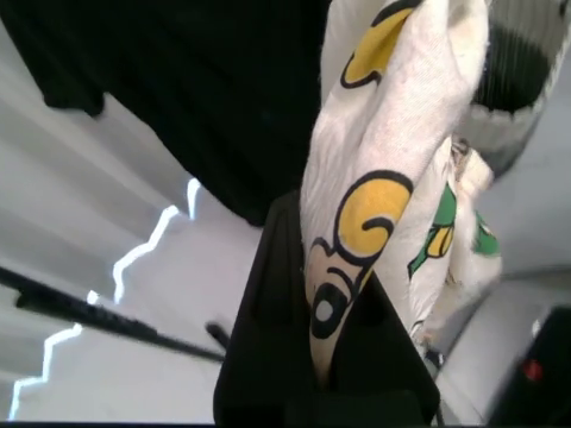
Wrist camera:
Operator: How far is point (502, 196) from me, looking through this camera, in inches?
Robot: 42.9 inches.
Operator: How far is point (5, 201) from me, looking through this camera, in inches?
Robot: 41.0 inches.
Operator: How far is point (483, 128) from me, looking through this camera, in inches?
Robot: 30.4 inches.
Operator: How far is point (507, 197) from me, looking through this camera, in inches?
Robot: 42.7 inches.
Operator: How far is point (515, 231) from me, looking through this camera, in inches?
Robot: 40.9 inches.
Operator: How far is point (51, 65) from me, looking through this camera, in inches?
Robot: 21.7 inches.
